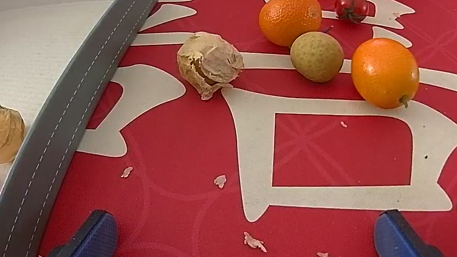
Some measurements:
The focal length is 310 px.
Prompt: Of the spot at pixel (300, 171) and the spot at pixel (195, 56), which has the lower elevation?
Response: the spot at pixel (300, 171)

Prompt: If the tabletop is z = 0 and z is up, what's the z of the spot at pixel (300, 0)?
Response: about 1.2 in

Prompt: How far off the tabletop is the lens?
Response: about 4.5 in

